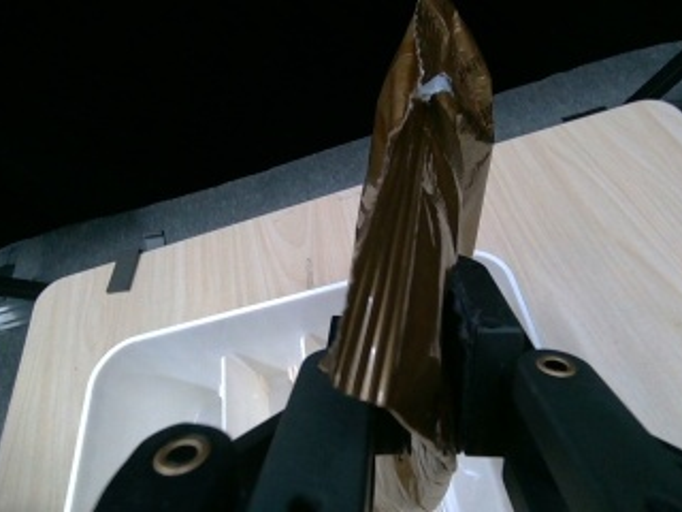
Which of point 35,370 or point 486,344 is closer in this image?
point 486,344

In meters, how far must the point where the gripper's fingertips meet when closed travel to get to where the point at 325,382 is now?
0.046

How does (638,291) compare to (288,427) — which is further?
(638,291)

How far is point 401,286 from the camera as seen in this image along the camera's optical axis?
0.067m

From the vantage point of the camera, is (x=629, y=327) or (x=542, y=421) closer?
(x=542, y=421)

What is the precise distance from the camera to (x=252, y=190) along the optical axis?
1.290 meters

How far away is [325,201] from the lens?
42.9cm

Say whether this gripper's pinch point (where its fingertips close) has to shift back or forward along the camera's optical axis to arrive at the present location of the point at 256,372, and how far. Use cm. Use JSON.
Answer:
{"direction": "forward", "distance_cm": 20.1}

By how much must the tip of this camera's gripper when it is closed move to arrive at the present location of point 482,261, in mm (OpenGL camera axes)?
(61, 4, -138)

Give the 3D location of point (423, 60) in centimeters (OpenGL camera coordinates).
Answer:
(1.4, 3.3, -7.8)

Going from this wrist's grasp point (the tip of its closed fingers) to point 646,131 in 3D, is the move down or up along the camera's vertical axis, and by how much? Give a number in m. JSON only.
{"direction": "up", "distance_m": 0.116}

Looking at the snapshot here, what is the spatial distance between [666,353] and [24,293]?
1.486m

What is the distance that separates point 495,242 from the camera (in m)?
0.360

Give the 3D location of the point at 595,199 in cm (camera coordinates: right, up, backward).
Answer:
(20.6, 4.6, -35.9)

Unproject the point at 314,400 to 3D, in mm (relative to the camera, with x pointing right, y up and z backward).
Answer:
(-4, -21, -67)

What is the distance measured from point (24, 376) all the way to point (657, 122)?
58.1cm

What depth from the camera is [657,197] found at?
0.347 meters

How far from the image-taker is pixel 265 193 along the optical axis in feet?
4.180

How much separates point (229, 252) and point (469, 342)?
0.370m

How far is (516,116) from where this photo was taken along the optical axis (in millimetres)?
1170

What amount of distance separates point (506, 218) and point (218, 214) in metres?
1.019

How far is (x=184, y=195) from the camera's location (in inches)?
49.44

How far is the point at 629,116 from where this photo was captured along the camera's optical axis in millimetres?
398

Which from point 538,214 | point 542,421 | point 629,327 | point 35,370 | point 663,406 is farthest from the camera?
point 35,370

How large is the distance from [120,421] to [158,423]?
3.3cm

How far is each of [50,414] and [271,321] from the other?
8.81 inches

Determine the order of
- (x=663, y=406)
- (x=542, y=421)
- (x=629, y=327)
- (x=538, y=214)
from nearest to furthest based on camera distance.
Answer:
(x=542, y=421) → (x=663, y=406) → (x=629, y=327) → (x=538, y=214)
